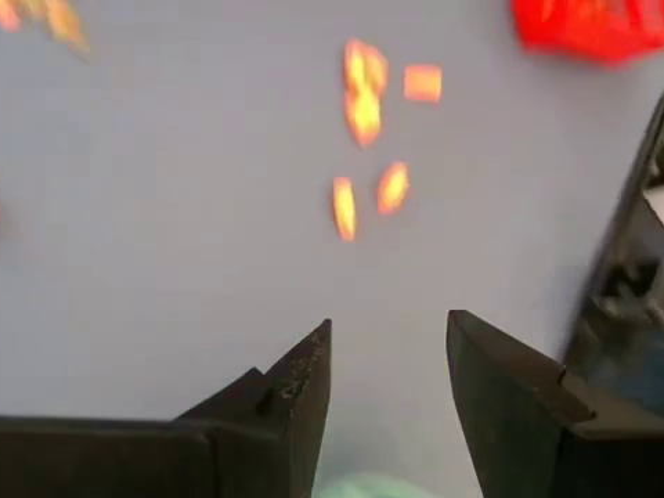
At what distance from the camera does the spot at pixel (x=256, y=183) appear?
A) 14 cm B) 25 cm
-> B
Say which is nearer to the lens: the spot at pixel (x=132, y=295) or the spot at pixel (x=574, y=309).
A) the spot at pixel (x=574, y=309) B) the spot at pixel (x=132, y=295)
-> B
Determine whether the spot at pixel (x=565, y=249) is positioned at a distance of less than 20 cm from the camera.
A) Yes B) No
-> B
